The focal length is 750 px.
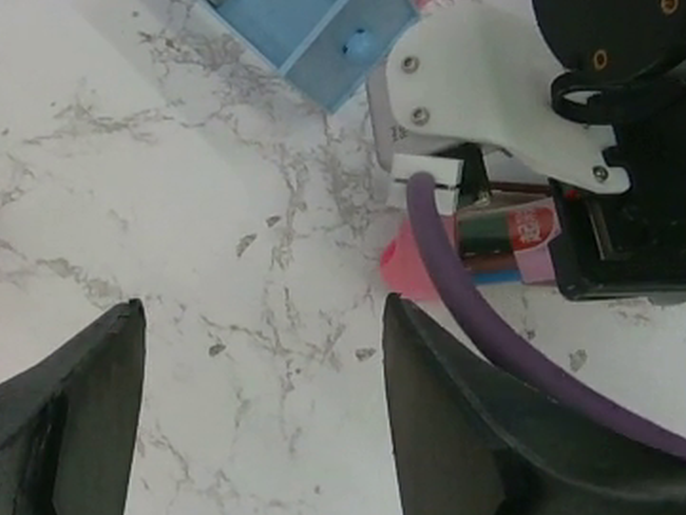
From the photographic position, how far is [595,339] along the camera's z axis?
372mm

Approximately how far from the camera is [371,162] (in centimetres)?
41.0

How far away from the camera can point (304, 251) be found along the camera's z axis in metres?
0.414

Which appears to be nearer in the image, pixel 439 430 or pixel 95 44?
pixel 439 430

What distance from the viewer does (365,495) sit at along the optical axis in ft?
1.280

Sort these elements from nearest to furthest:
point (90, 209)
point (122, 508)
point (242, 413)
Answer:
point (122, 508), point (242, 413), point (90, 209)

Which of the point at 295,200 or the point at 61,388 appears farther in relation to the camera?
the point at 295,200

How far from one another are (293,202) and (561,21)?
26.0cm

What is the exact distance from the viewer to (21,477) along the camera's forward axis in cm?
7.4

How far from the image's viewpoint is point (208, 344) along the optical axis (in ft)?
1.384

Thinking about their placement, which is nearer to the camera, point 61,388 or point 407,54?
point 61,388

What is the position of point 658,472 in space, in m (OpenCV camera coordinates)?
(0.028, 0.019, 0.071)

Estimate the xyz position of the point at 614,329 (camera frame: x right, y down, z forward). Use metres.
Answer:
(0.129, 0.034, 0.370)

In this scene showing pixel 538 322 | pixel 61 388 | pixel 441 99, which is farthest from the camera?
pixel 538 322

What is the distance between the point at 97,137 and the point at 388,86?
276 millimetres

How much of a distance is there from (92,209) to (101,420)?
14.51 inches

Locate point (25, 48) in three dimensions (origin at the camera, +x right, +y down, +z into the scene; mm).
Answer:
(-215, -142, 481)

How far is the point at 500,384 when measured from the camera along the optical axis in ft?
0.333

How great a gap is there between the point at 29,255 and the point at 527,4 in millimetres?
332

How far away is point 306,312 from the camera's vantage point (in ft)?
1.343

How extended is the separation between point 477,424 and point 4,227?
449 mm

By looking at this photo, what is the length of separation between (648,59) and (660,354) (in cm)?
24.6

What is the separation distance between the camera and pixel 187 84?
44.5 cm
